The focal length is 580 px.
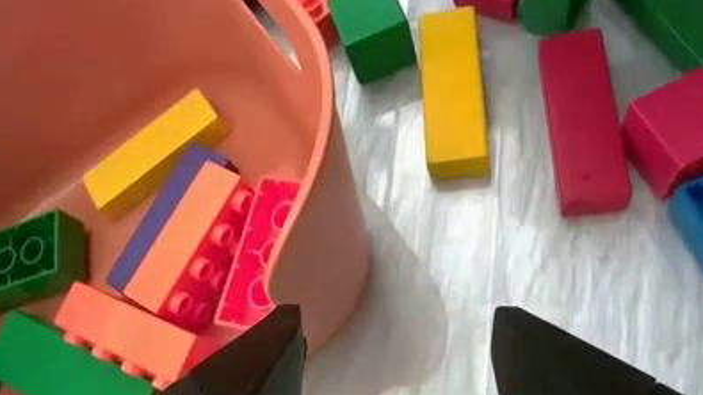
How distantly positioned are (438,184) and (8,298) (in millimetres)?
202

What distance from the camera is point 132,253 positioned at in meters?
0.246

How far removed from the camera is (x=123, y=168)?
273 mm

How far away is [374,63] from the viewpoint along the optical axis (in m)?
0.266

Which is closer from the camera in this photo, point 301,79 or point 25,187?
point 301,79

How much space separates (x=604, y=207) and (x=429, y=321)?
7.8 cm

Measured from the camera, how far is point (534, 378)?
0.281 feet

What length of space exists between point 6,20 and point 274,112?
0.390ft

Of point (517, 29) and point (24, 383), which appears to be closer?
point (24, 383)

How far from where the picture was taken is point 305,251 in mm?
140

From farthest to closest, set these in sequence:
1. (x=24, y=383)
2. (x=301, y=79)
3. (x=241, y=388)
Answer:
(x=24, y=383) → (x=301, y=79) → (x=241, y=388)

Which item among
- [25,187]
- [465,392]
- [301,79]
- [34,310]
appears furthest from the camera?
[25,187]

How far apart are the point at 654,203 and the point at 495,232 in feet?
0.194

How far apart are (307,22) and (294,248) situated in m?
0.056

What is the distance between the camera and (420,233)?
24.0 cm

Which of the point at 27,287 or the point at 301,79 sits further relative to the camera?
the point at 27,287

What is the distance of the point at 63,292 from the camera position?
262 millimetres

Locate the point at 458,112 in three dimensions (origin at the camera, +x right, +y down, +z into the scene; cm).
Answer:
(4.4, -3.5, 24.3)

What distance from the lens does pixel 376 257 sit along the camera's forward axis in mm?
241

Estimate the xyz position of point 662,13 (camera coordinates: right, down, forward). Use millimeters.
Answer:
(124, -73, 238)

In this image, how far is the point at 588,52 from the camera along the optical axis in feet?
0.782

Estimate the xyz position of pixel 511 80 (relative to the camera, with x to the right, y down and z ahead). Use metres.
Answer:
(0.070, -0.051, 0.259)

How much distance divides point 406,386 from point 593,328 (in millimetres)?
72
